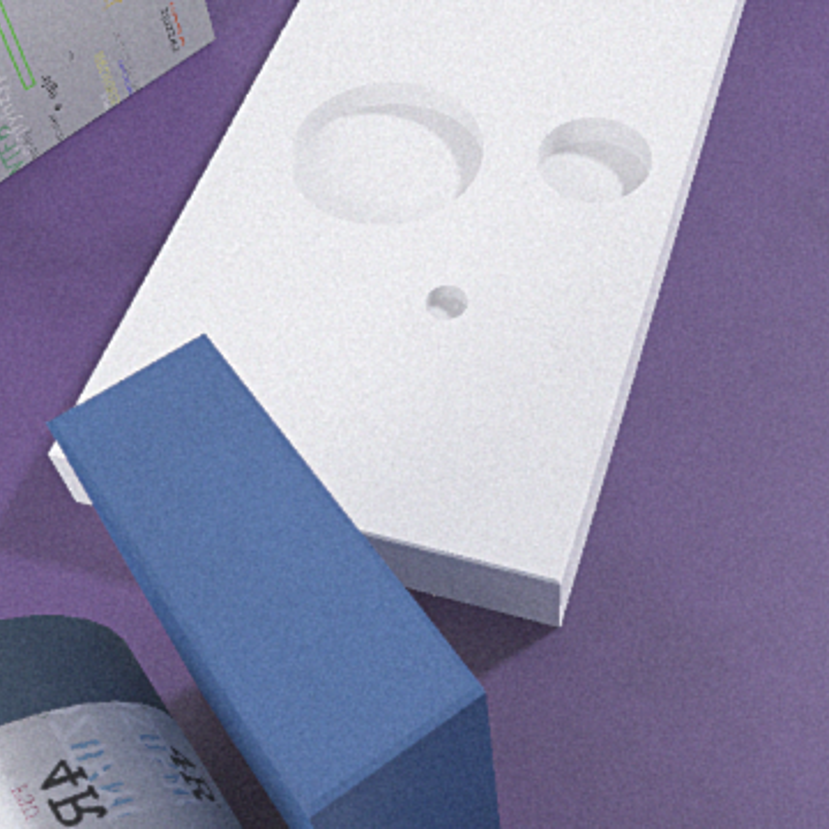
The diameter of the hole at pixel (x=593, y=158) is 2 cm.
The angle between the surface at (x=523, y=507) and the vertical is 90°.
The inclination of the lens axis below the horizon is 57°.
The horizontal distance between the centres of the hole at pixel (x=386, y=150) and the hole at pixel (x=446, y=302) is 4 cm.
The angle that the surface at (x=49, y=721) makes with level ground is 37°.
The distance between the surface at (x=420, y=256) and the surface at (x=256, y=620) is 12 cm.
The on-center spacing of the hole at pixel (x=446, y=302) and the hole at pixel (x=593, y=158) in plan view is 4 cm.
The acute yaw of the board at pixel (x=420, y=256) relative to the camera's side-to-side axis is 71°.
